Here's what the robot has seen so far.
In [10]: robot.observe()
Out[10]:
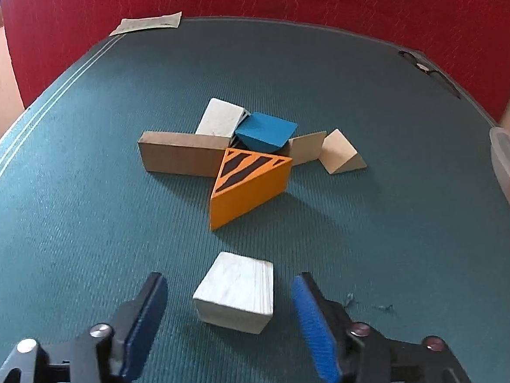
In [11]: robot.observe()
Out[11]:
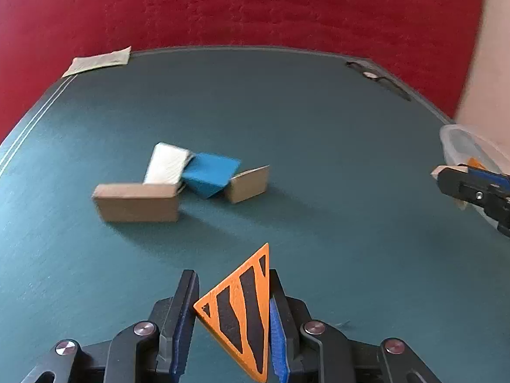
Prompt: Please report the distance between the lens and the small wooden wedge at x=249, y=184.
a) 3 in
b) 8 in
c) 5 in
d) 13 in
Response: b)

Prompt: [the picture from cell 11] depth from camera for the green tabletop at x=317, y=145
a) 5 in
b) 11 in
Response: b)

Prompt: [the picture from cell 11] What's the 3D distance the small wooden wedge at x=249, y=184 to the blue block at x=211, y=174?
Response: 1 in

